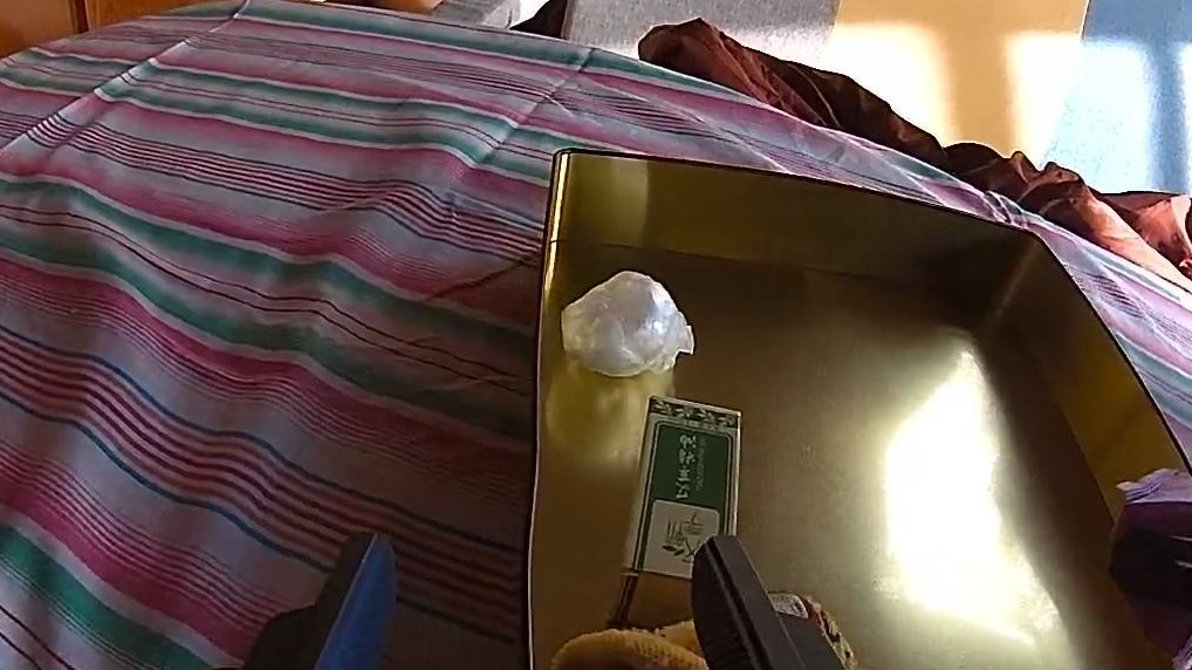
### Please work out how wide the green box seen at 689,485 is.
3cm

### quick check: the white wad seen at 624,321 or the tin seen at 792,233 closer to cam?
the white wad

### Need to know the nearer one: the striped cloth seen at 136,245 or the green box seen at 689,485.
the green box

